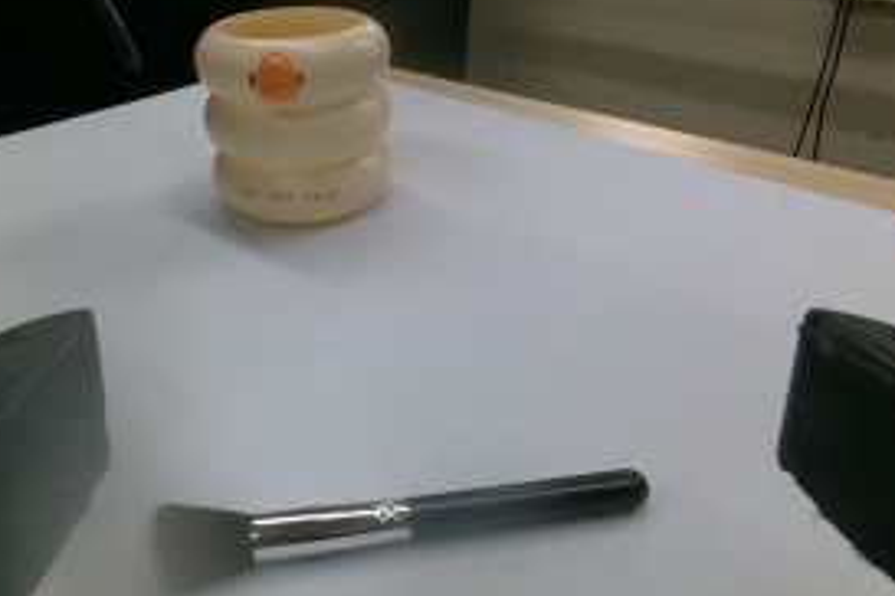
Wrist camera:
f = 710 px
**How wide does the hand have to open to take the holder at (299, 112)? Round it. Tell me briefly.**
About 0.10 m, judging by the image.

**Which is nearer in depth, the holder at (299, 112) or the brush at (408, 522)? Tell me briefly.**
The brush sits closer.

